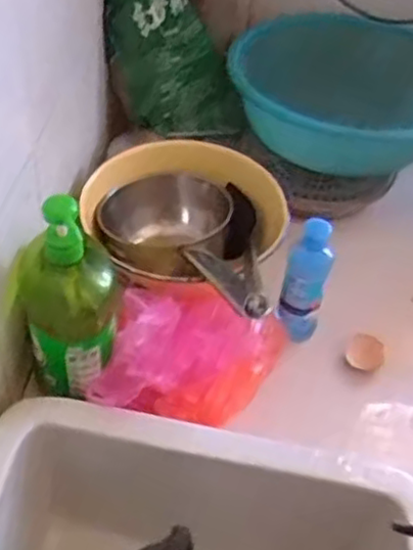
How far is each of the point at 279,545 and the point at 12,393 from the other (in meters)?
0.32

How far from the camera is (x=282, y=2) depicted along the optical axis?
1.10 m

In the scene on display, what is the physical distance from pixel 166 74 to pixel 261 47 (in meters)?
0.15

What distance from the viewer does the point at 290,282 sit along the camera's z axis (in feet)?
2.58

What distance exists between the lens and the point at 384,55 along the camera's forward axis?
988 millimetres

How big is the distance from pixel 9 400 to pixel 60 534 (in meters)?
0.18

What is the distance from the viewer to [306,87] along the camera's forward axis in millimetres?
994

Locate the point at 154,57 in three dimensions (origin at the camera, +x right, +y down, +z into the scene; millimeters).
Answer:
(-69, -291, 919)

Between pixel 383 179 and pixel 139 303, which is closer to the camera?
pixel 139 303

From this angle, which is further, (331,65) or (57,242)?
(331,65)

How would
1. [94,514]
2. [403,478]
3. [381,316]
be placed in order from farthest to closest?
[381,316], [94,514], [403,478]

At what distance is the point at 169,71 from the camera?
3.083 feet

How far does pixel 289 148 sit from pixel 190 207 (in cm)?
16.9

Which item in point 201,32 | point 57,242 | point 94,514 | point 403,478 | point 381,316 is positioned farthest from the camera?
point 201,32

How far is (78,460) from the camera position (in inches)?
30.23

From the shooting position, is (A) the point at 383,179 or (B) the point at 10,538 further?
(A) the point at 383,179

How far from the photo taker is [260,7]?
1113mm

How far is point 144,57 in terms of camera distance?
91.3 centimetres

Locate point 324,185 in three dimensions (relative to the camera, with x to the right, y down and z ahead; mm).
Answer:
(164, -128, 1009)

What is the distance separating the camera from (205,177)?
0.89 meters

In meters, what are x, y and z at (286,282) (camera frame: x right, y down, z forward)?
(0.085, 0.007, 0.786)

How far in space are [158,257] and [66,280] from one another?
0.520 ft

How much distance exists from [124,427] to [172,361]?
0.293 ft
